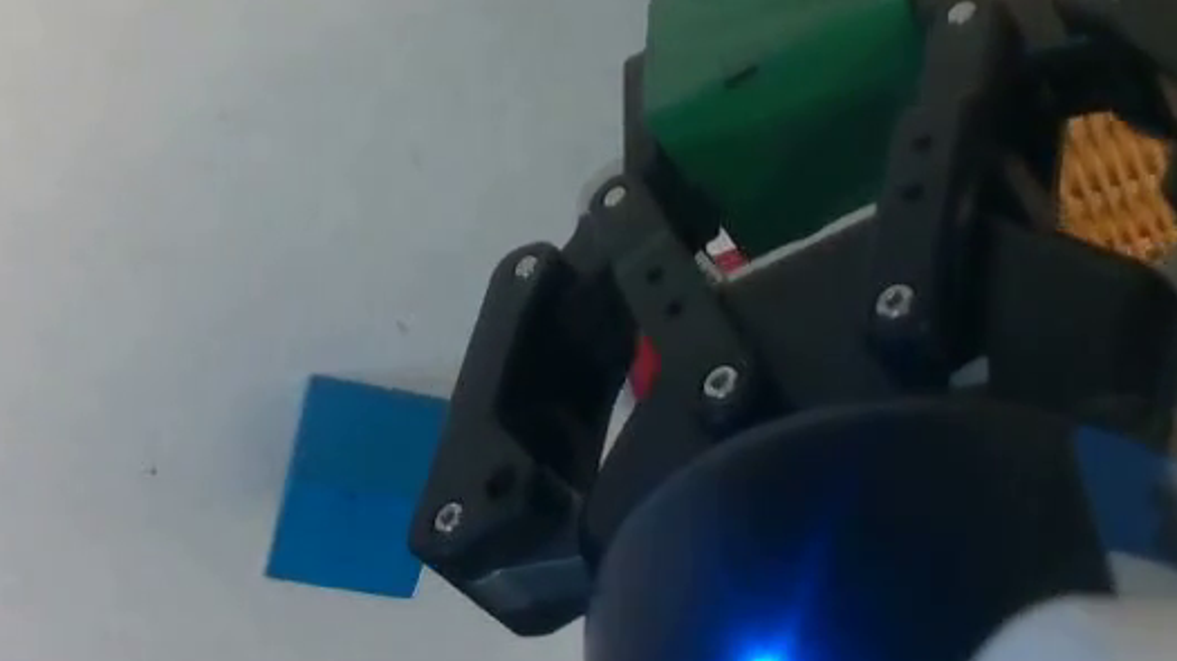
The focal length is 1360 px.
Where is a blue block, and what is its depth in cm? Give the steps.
Pixel: (366, 440)
Endpoints: (339, 589), (379, 389)
Size in pixels = √((379 - 339)² + (589 - 389)²) = 204 px
Physical size ≈ 6.7 cm
Depth = focal length · physical size / size in pixels = 1360 · 6.7 / 204 = 44.7 cm
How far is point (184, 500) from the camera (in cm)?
50.1
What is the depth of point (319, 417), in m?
0.452
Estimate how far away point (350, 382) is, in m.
0.469
